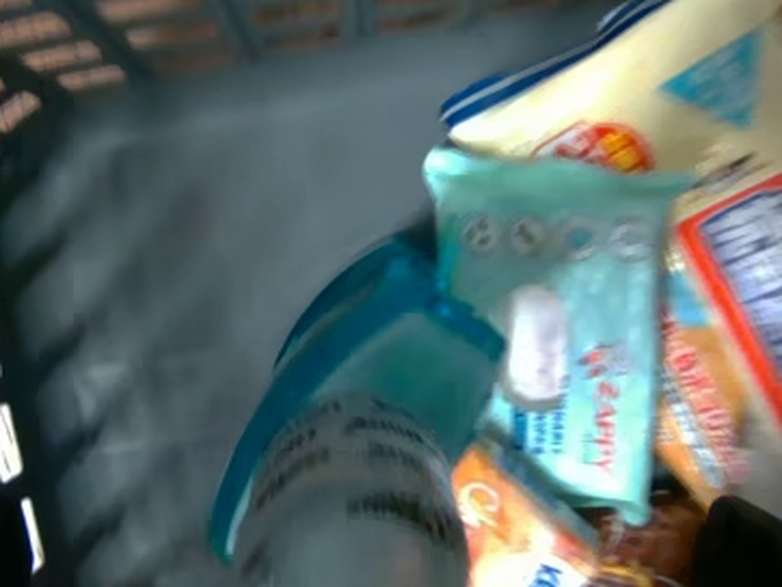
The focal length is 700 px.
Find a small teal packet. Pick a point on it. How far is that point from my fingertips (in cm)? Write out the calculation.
Where the fingertips would meet: at (348, 536), depth ≈ 9.5 cm
Small teal packet: at (549, 223), depth ≈ 22.8 cm
Ahead = object depth − fingertip depth = 22.8 − 9.5 = 13.3 cm
Right of the fingertips ≈ 6.4 cm
Down from the fingertips ≈ -5.5 cm
Distance = √(ahead² + right² + down²) = √(13.3² + 6.4² + (-5.5)²) = 15.8 cm
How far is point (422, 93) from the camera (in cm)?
25.5
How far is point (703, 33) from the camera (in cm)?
22.4
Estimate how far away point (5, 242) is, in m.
0.255
